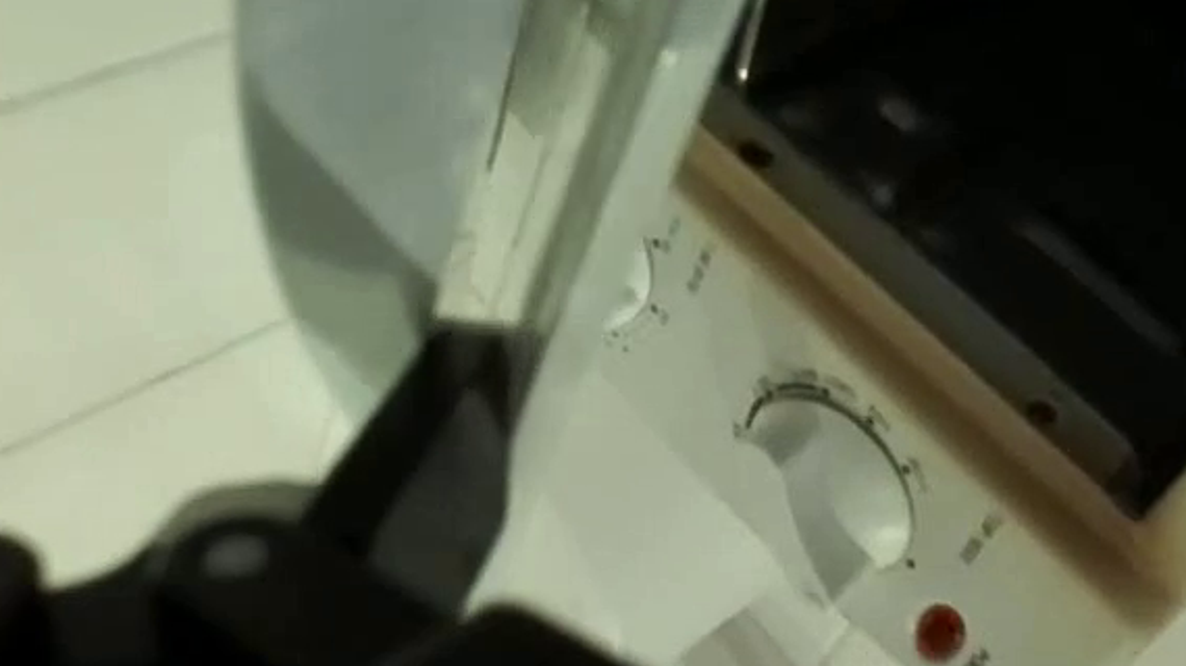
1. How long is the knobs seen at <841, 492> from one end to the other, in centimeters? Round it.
roughly 4 centimeters
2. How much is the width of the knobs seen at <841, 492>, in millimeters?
roughly 22 millimeters
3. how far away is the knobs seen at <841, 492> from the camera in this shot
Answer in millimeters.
roughly 296 millimeters
